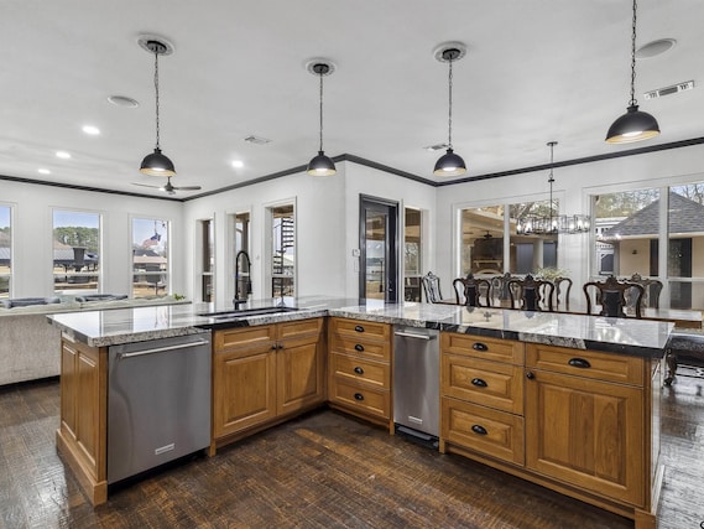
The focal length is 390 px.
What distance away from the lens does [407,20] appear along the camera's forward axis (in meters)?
2.47

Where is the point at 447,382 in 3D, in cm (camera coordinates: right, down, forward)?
(64, 79, 263)

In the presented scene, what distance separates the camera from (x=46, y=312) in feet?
13.5

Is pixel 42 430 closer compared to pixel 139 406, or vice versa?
pixel 139 406

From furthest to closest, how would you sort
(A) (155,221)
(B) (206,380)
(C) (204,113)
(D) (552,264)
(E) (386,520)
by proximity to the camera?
(A) (155,221) > (D) (552,264) > (C) (204,113) > (B) (206,380) > (E) (386,520)

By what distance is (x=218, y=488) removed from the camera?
2268 mm

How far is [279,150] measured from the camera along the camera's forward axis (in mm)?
5210

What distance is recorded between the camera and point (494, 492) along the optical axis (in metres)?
2.25

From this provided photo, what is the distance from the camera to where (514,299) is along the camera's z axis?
16.2 ft

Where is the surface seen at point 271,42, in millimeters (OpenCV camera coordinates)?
(-560, -1536, 2703)

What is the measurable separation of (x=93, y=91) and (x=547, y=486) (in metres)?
4.54

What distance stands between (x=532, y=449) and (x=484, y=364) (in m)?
0.52

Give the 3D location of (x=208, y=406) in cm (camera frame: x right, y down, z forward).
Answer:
(-96, 95, 258)

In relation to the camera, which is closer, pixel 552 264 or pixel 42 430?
pixel 42 430

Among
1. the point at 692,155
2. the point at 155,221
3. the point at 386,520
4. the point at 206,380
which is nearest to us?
the point at 386,520

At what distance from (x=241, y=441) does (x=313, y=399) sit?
2.24 ft

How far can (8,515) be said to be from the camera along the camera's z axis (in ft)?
6.52

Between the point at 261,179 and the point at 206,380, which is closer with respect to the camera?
the point at 206,380

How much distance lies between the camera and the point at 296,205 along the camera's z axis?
6040mm

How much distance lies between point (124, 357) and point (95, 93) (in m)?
2.62

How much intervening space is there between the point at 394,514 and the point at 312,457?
2.49ft

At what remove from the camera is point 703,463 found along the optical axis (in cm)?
255

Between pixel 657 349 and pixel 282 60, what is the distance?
2.95m
